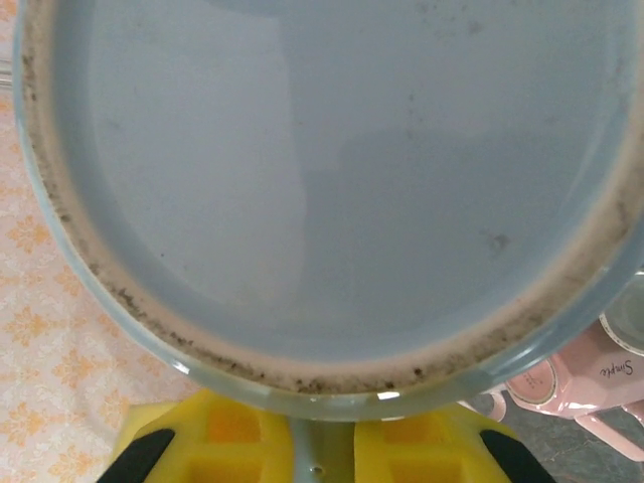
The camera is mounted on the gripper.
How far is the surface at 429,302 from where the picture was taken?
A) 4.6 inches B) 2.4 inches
B) 2.4 inches
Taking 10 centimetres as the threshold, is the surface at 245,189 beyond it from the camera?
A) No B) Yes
A) No
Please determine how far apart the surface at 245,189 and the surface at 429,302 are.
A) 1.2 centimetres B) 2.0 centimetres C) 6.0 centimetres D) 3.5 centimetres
D) 3.5 centimetres
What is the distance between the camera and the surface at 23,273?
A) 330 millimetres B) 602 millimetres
B) 602 millimetres
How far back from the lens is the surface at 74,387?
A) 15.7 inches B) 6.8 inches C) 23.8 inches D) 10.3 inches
C) 23.8 inches
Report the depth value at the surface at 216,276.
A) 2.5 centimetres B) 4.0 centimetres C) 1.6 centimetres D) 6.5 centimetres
D) 6.5 centimetres
